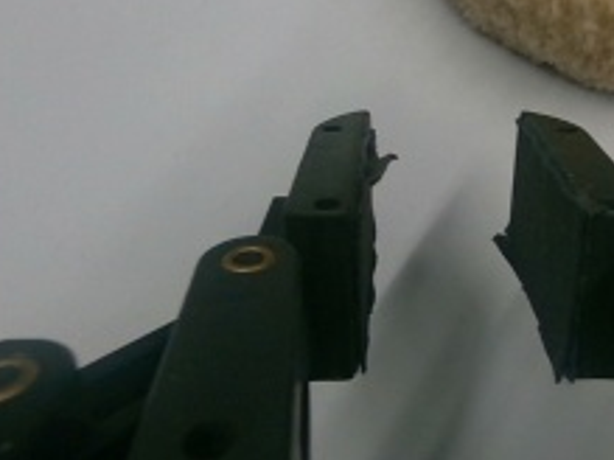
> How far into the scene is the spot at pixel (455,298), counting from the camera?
11.8 cm or so.
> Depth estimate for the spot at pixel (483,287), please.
The spot at pixel (483,287) sits about 11.8 cm away.
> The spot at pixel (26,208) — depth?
It's roughly 14.2 cm from the lens.
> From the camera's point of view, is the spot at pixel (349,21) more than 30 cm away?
no
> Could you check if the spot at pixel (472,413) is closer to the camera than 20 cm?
yes
